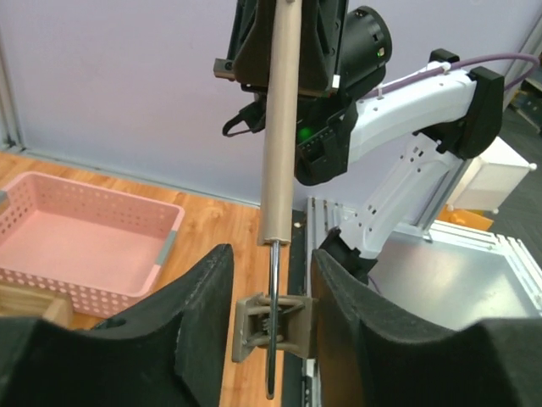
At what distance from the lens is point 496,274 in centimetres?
83.7

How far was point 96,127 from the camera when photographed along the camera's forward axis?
85.2 cm

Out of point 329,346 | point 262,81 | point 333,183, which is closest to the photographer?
point 329,346

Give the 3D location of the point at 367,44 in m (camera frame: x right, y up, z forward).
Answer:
(0.082, 0.135, 0.312)

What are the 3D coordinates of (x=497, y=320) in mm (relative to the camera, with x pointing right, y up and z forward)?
(22, -11, 35)

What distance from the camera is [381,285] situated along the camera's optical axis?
726mm

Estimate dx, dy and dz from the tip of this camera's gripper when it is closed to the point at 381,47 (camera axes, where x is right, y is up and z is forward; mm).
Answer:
(97, 156, 169)

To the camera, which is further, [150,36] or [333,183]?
[333,183]

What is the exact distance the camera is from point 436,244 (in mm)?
877

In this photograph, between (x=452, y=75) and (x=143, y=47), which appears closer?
(x=452, y=75)

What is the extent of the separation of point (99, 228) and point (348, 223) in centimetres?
45.6

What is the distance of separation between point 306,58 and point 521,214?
10.666 ft

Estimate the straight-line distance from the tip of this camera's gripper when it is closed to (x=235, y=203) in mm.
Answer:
690

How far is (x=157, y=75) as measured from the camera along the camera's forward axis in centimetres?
77.0

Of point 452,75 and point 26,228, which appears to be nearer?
point 452,75

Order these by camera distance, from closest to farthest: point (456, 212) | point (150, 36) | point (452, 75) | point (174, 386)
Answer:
point (174, 386)
point (452, 75)
point (150, 36)
point (456, 212)

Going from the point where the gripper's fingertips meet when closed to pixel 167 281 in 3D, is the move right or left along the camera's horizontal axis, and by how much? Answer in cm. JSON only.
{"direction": "left", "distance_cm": 17.7}

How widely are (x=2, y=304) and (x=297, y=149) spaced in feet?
1.563

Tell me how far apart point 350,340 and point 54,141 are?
0.991 metres

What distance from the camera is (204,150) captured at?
2.841 ft

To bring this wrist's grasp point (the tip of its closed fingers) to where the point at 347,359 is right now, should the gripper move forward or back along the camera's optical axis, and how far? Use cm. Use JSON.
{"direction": "back", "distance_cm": 7.9}

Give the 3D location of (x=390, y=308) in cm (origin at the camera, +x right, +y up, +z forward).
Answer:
(2.8, -2.4, 8.5)

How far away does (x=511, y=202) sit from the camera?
2940mm

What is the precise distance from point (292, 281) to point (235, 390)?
0.803 feet

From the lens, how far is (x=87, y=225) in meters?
0.682

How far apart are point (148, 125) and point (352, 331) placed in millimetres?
848

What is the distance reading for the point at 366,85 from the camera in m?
0.345
